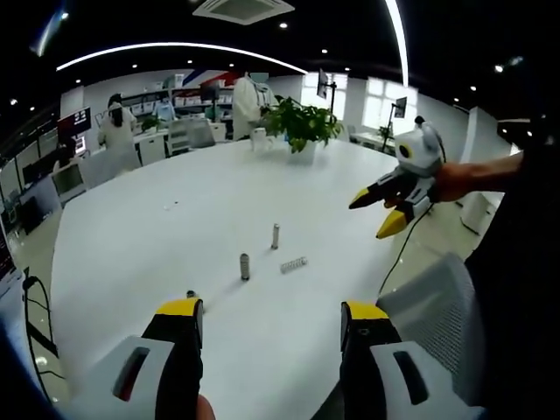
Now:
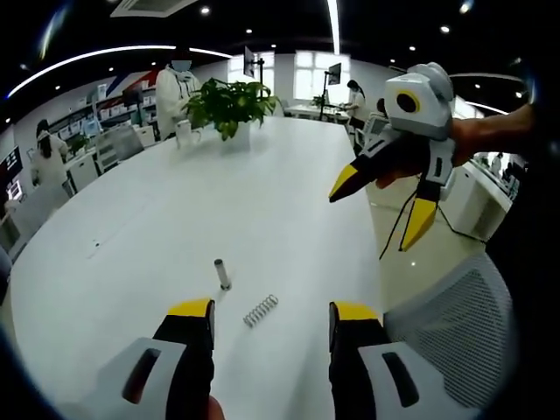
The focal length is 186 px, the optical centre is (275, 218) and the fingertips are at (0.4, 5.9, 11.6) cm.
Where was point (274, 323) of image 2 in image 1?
[300, 274]
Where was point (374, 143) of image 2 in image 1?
[386, 177]
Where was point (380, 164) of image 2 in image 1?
[387, 191]
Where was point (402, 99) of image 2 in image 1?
[401, 148]
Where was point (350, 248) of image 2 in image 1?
[368, 248]
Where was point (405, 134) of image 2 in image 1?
[406, 172]
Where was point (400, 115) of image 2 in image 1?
[402, 159]
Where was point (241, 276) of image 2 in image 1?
[287, 243]
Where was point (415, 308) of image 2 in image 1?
[399, 294]
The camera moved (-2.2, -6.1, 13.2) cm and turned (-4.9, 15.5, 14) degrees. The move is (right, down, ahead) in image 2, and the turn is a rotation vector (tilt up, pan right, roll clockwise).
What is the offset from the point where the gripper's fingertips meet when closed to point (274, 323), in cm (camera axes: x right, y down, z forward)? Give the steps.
Same point in image 1: (300, 274)
Lens distortion: too large to triangulate
Depth by eye ≈ 21.1 cm
Right of the camera ≈ -0.1 cm
Down from the camera ≈ 13.5 cm
Offset = (right, down, depth) - fingertips = (-0.1, 13.5, 21.1) - (0.4, 5.9, 11.6) = (-0.5, 7.6, 9.5) cm
Would the fingertips close on that exact spot? no
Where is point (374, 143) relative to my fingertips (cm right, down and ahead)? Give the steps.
Same point in image 1: (386, 177)
Lens distortion: too large to triangulate
Depth by eye ≈ 19.1 cm
Right of the camera ≈ 12.2 cm
Down from the camera ≈ -9.1 cm
Offset = (right, down, depth) - fingertips = (12.2, -9.1, 19.1) - (0.4, 5.9, 11.6) = (11.8, -15.0, 7.5) cm
Would the fingertips close on that exact spot? no
